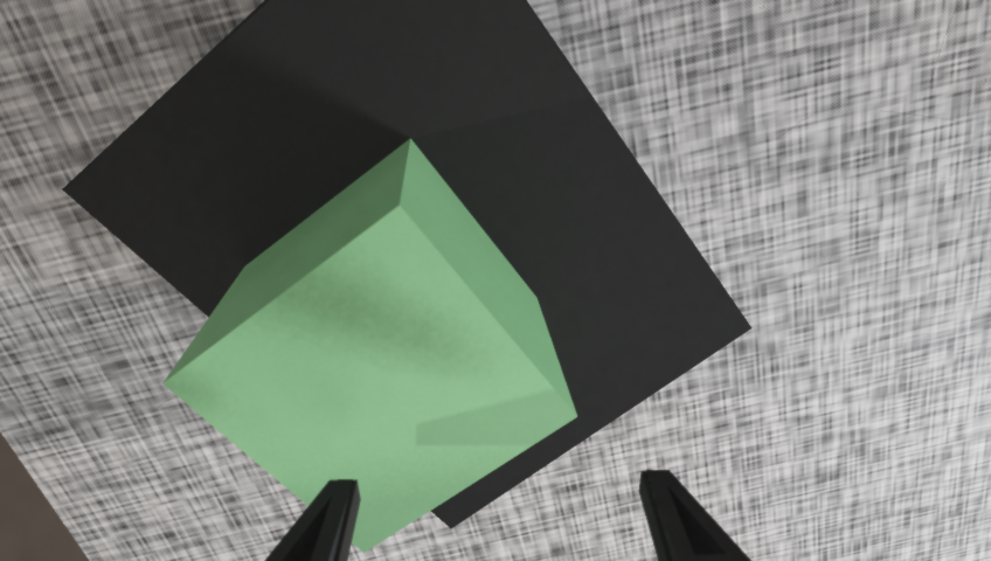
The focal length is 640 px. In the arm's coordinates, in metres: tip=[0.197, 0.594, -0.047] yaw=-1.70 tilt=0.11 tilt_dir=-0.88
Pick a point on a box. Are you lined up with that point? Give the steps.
Box: at (484, 138)
Going straight down, the gripper lands at: (492, 435)
Error right in the image ≈ 0.004 m
Error up in the image ≈ 0.049 m
Image right, in the arm's axes = (cos(yaw), sin(yaw)) = (cos(-1.70), sin(-1.70)) = (-0.129, -0.992)
Image up, in the arm's axes = (-sin(yaw), cos(yaw)) = (0.992, -0.129)
Move = error right × image right + error up × image up = 0.004 × (-0.129, -0.992) + 0.049 × (0.992, -0.129) = (0.048, -0.010) m
Goal = tip + move = (0.197, 0.594) + (0.048, -0.010) = (0.245, 0.584) m
Length of the move = √(0.048² + (-0.010)²) = 0.049 m
Lined up (within 0.02 m)? 0.049 ≥ 0.02, so no
